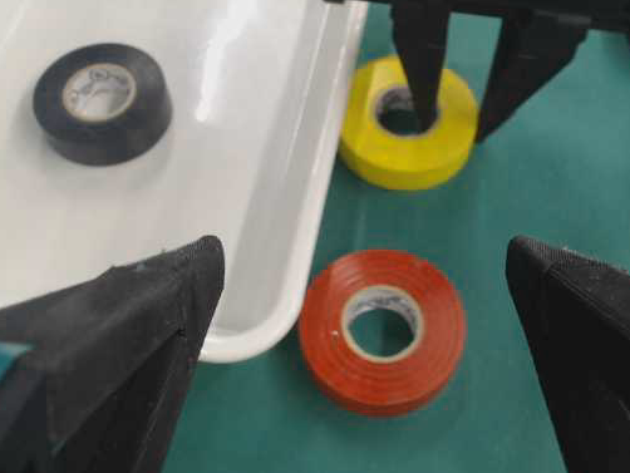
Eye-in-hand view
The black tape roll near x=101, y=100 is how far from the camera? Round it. Close to 42 cm.
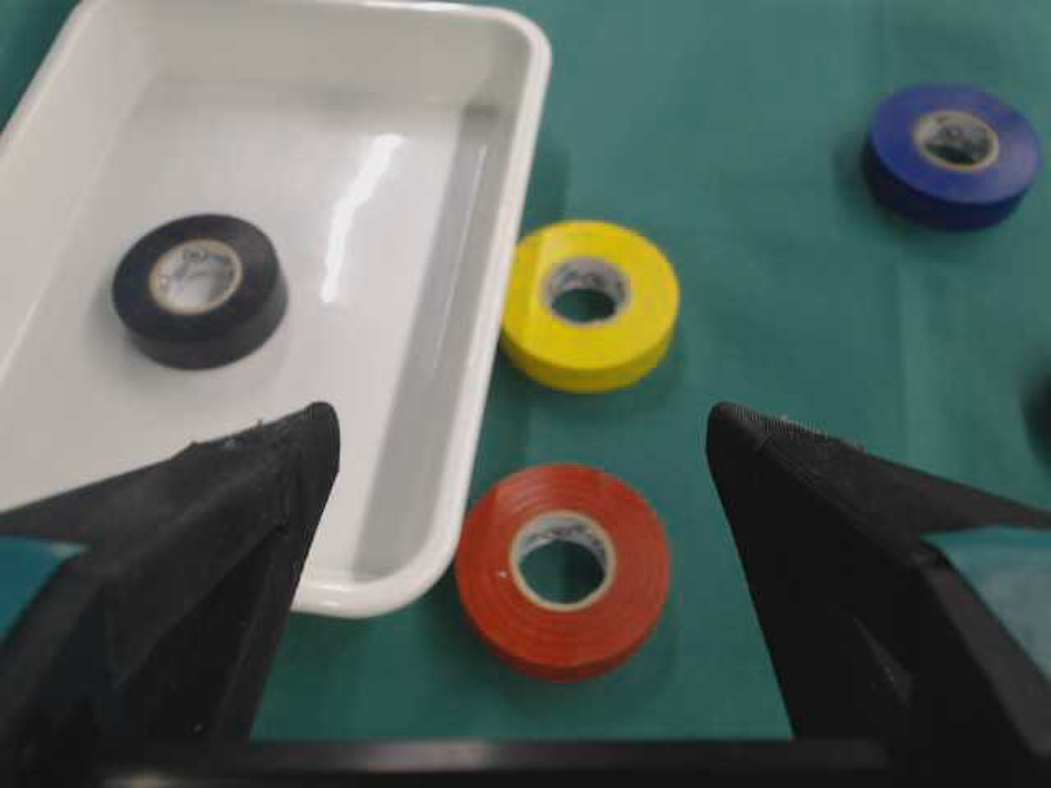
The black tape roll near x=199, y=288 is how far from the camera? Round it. Close to 42 cm.
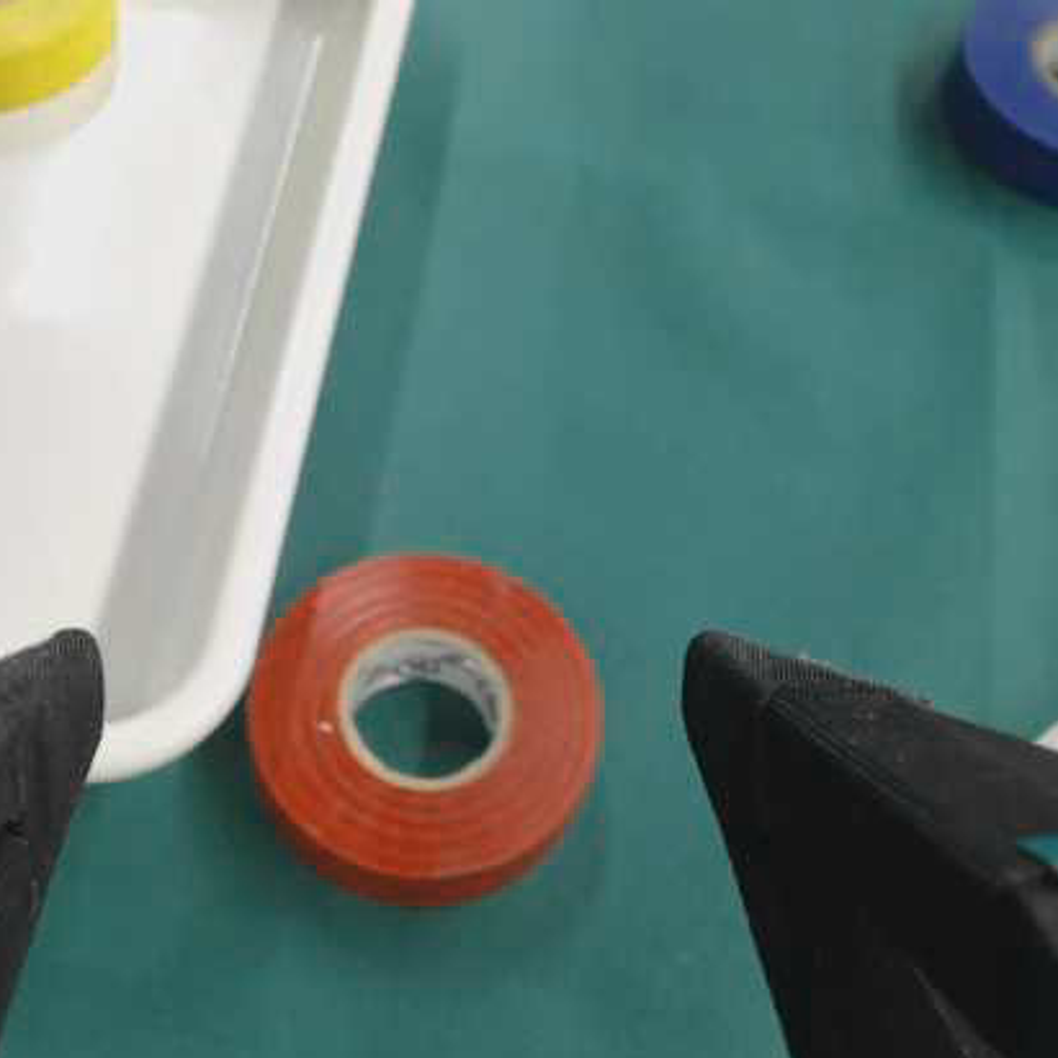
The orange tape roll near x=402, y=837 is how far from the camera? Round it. Close to 33 cm.
